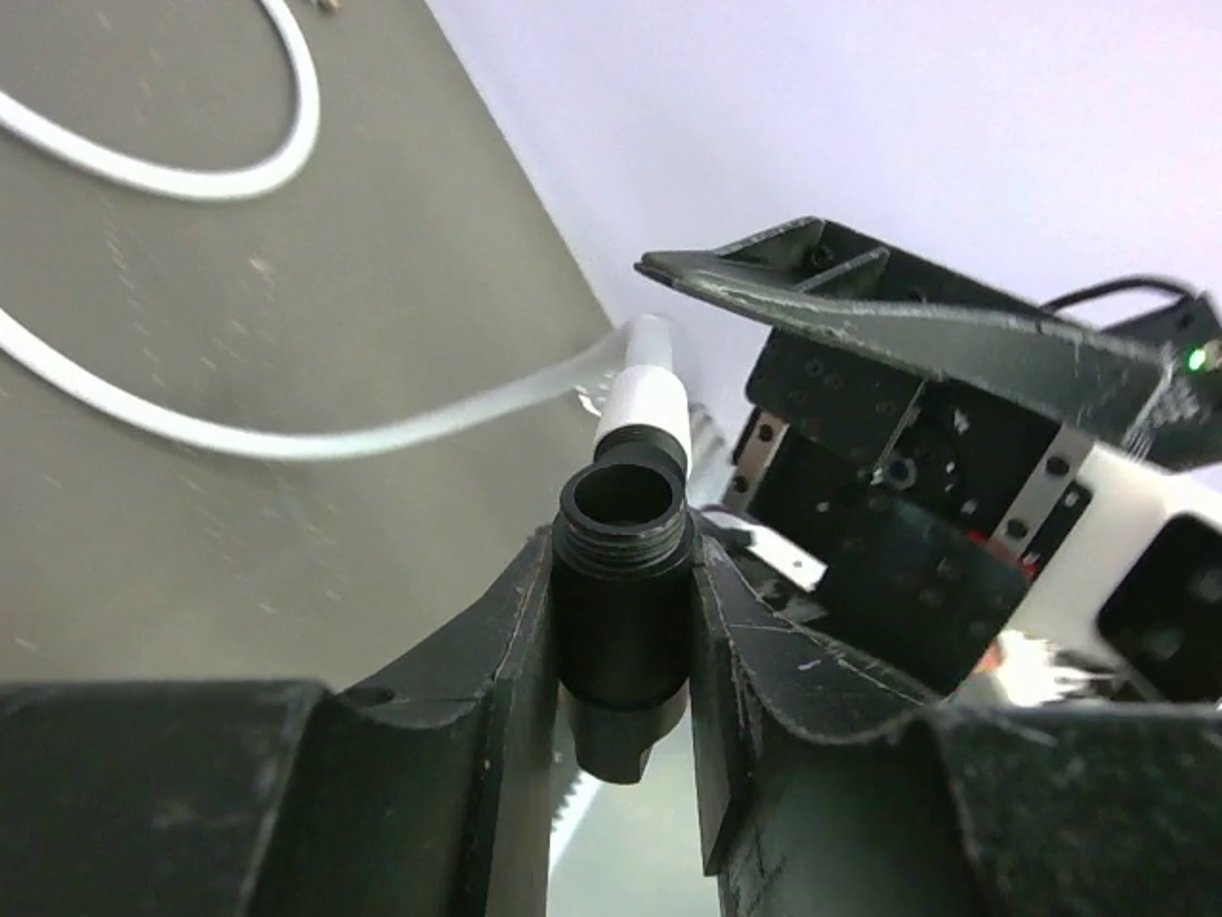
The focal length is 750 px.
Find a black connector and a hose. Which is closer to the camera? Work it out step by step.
Black connector: at (621, 530), depth ≈ 11.9 cm
Hose: at (264, 176), depth ≈ 49.5 cm
Compare the depths: 11.9 < 49.5
Closer: black connector
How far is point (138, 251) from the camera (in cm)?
42.4
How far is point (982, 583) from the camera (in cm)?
20.5
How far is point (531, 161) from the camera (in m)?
0.738
